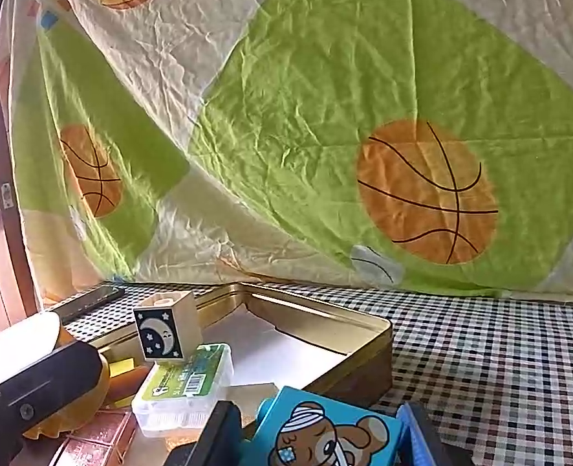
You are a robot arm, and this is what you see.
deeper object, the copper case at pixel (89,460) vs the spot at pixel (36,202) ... the spot at pixel (36,202)
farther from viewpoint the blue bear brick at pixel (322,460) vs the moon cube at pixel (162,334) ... the moon cube
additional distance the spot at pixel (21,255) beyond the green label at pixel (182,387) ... 50.3 cm
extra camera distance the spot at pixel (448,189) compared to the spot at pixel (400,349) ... 5.3 cm
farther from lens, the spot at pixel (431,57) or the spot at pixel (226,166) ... the spot at pixel (226,166)
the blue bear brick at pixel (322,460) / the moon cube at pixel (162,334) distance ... 16.8 cm
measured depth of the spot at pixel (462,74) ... 36.2 cm
